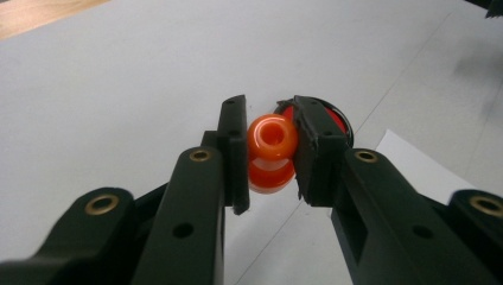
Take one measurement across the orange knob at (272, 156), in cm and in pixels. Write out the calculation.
Physical span ≈ 3.3 cm
Endpoints: (272, 114), (272, 191)
Apparent span = 191 - 114 = 77 px
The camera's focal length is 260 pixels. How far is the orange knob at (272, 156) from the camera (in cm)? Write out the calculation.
Depth = focal length · physical span / apparent span = 260 · 3.3 / 77 = 11.1 cm
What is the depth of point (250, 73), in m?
0.252
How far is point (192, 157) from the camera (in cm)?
7.8
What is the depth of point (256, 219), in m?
0.175
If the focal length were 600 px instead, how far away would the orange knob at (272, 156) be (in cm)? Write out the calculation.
Depth = focal length · physical span / apparent span = 600 · 3.3 / 77 = 25.7 cm
